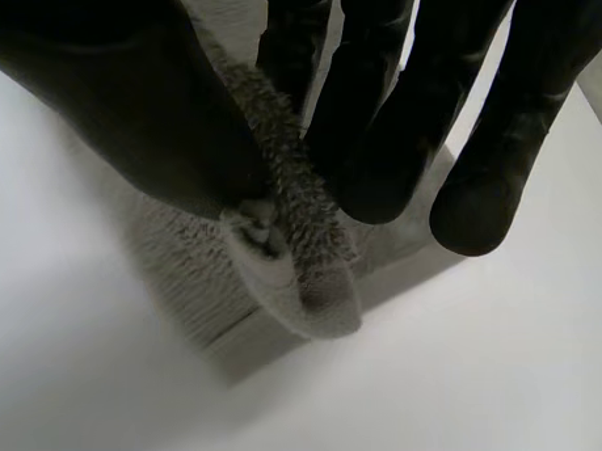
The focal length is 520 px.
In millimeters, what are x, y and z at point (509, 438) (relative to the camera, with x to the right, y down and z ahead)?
(131, 134, 314)

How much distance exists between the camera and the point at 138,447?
8.02 inches

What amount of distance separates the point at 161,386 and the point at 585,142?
550 millimetres

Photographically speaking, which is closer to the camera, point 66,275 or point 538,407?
point 66,275

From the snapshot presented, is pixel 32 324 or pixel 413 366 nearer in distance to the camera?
pixel 32 324

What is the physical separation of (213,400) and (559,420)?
0.845 ft

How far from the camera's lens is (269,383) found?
23.9cm

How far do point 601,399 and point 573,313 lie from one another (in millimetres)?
70

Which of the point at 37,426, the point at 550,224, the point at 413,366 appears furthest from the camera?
the point at 550,224

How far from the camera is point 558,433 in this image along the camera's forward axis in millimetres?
341

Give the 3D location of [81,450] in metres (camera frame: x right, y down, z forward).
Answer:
(-0.085, 0.087, 0.194)

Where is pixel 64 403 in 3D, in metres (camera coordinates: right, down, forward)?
(-0.092, 0.069, 0.197)

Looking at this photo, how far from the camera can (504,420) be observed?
1.046 ft

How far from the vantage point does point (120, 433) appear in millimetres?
202

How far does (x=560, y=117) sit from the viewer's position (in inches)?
22.60

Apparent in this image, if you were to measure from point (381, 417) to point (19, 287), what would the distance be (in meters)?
0.18

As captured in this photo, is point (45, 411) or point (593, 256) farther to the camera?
point (593, 256)

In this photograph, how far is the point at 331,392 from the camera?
25.6 centimetres

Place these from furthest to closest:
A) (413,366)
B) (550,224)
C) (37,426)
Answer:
(550,224), (413,366), (37,426)

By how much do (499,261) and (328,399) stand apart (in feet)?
0.67

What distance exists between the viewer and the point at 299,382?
24.7cm

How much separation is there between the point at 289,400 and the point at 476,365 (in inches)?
5.69

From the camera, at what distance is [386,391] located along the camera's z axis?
0.28m
